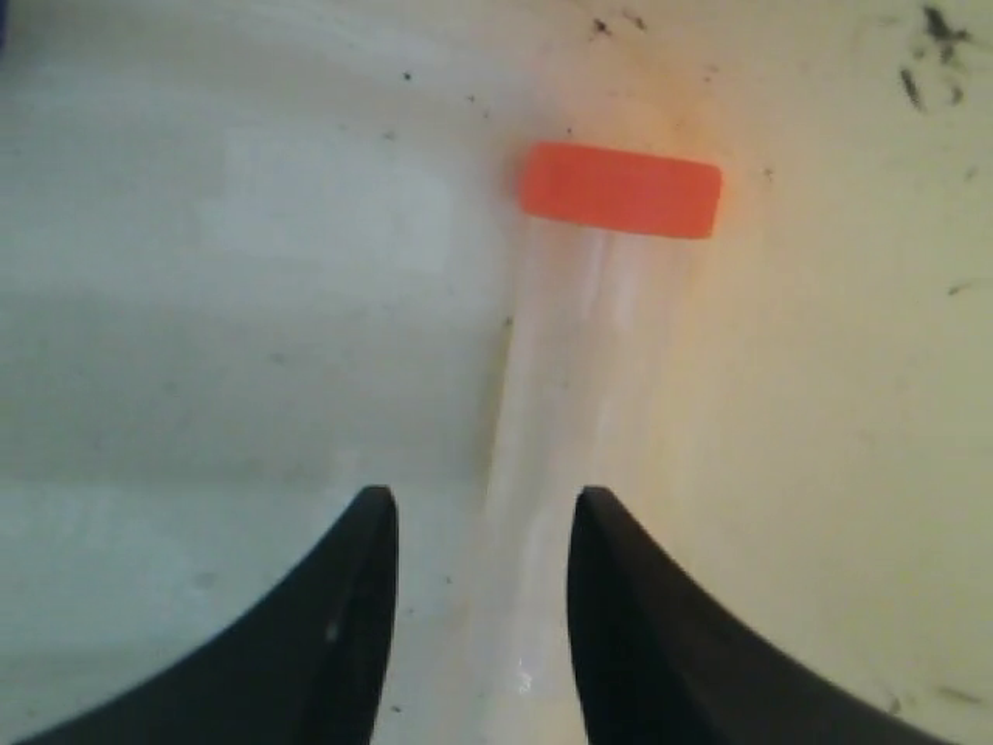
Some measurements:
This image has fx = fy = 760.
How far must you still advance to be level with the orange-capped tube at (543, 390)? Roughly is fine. 4 cm ahead.
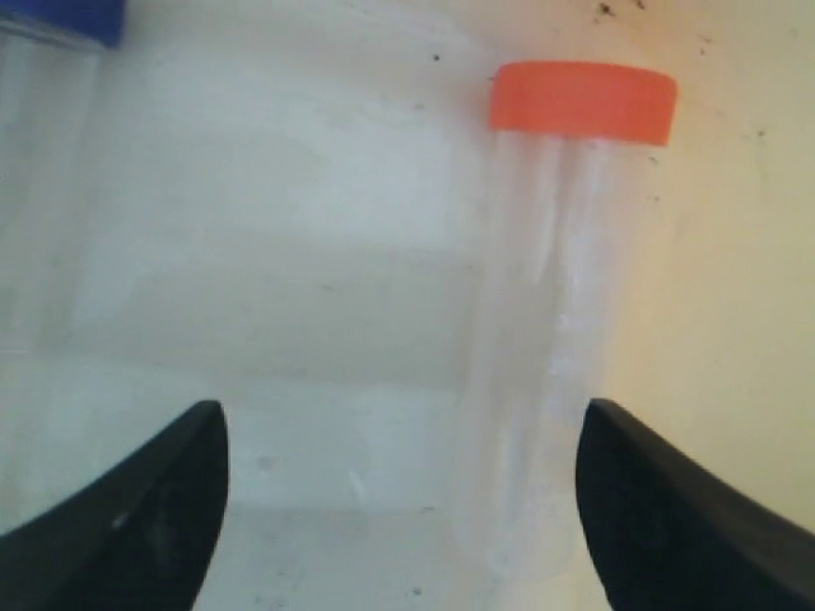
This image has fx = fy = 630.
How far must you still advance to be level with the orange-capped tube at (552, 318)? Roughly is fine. 3 cm ahead.
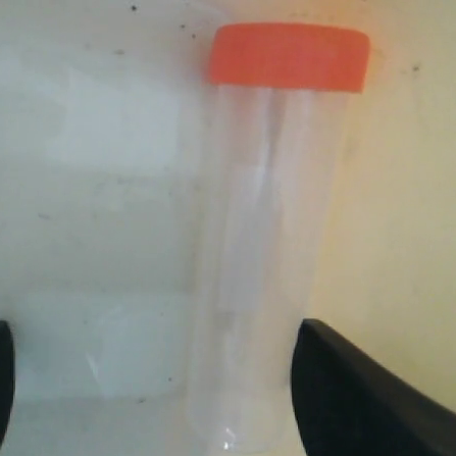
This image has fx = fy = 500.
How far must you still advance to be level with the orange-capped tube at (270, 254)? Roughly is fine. 2 cm ahead.
